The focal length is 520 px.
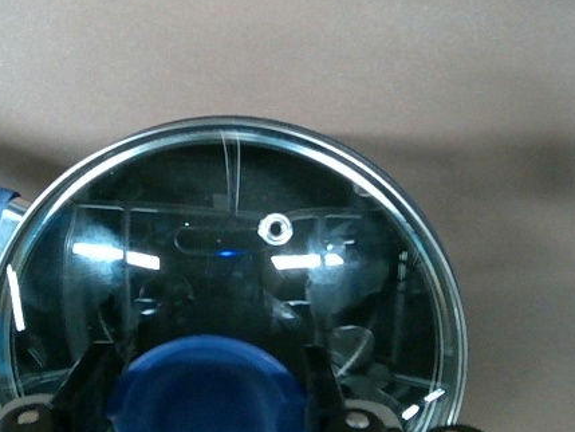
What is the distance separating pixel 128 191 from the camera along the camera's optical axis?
0.573ft

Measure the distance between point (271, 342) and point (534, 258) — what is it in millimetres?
166

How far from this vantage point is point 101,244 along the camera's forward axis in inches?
6.98

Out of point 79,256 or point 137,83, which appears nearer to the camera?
point 79,256

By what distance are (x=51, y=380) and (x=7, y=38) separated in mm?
166

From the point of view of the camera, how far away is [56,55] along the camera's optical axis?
0.243 metres

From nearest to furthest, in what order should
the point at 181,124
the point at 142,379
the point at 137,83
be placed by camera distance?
the point at 142,379 → the point at 181,124 → the point at 137,83

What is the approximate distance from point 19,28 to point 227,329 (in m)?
0.183

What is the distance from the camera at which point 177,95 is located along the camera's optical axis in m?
0.250

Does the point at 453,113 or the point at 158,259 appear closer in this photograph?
the point at 158,259

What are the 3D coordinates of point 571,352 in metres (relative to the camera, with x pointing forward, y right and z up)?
(0.289, 0.148, -0.071)

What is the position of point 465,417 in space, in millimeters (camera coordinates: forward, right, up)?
(294, 96, -109)

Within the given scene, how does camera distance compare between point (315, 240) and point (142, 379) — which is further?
point (315, 240)

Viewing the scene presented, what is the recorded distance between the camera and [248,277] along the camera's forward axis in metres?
0.177

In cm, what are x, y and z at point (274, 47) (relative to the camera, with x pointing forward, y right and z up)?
(24.8, -0.7, 8.1)

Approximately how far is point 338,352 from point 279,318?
0.083 ft

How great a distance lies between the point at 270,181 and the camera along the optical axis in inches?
6.93

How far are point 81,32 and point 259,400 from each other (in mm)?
192

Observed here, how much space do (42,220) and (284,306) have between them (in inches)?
3.46

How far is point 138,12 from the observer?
0.792 ft

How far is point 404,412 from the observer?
0.192 meters

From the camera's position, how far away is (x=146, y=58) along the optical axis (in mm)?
246

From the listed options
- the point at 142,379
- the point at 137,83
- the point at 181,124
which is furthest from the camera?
the point at 137,83
